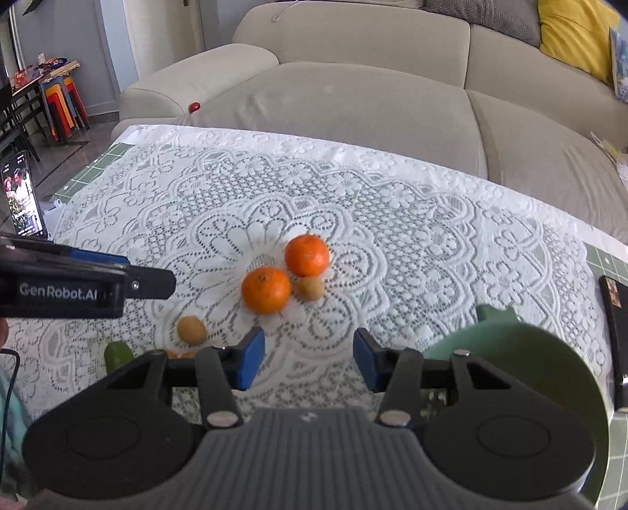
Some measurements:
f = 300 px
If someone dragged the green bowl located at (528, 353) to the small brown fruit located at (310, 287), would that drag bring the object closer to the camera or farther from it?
farther
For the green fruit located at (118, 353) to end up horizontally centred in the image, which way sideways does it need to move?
right
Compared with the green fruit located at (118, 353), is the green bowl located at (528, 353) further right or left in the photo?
right
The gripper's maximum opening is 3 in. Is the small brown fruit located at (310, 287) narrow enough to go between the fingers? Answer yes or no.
yes
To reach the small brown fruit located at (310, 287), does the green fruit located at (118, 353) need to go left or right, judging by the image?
right
